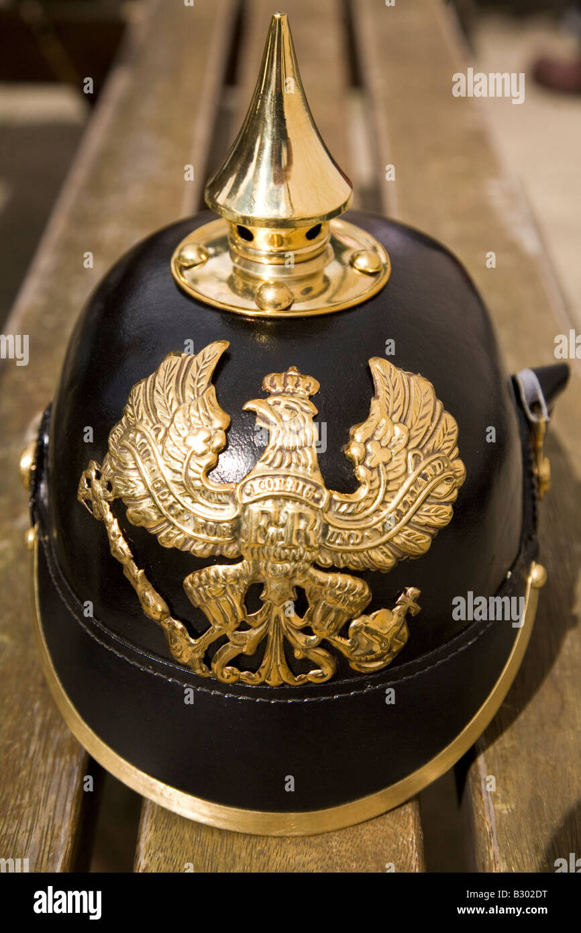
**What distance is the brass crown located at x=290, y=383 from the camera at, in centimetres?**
43.1 cm or so.

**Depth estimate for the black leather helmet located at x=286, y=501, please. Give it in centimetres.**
Roughly 42.0 cm.

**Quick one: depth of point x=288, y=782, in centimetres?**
Roughly 46.1 cm from the viewpoint.

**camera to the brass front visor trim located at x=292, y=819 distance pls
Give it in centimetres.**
Roughly 46.5 cm from the viewpoint.

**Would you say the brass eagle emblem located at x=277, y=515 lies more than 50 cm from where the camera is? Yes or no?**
no

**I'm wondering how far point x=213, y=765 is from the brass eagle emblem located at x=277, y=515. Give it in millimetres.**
Around 102 mm.

